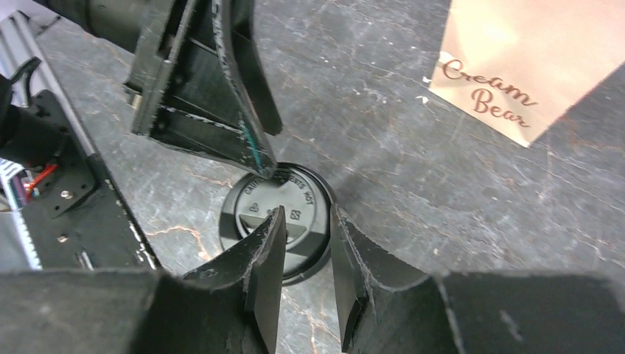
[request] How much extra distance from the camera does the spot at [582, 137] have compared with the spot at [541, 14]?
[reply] 10.4 cm
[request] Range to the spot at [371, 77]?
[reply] 36.3 cm
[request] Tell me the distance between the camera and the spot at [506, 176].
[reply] 30.0 cm
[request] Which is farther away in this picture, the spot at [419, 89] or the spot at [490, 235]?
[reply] The spot at [419, 89]
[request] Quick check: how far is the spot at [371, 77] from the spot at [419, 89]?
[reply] 5.5 cm
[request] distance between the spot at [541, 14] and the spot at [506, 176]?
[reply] 15.2 cm
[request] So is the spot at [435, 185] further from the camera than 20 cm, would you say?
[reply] Yep
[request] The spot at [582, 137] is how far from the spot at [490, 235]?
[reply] 13.0 cm
